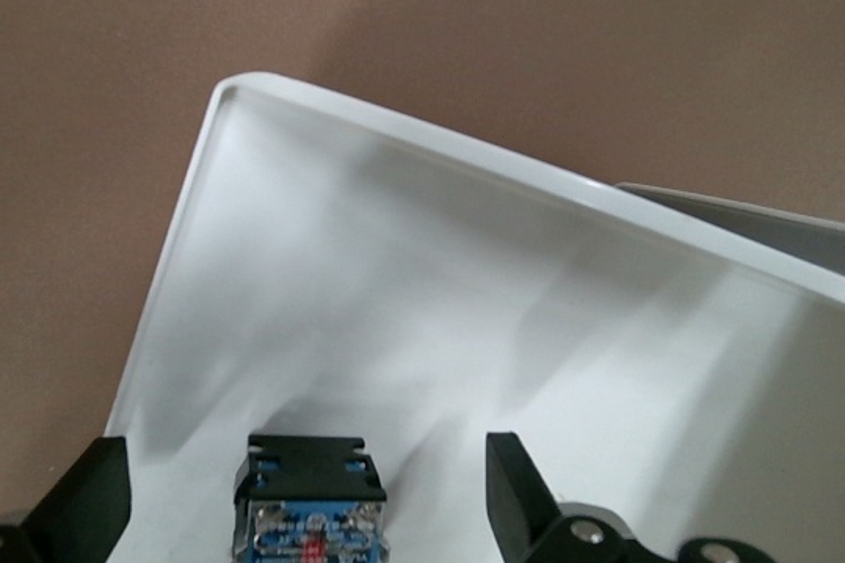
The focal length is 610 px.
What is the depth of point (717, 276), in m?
0.17
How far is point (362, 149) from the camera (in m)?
0.15
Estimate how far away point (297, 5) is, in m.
0.22
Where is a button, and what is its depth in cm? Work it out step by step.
Pixel: (314, 521)
Opposite edges: (235, 515), (383, 515)
Size in the image = 383 − 235 = 148 px
Real size ≈ 3.4 cm
Distance = focal length × real size ÷ size in the image = 610 × 3.4 ÷ 148 = 14.0 cm
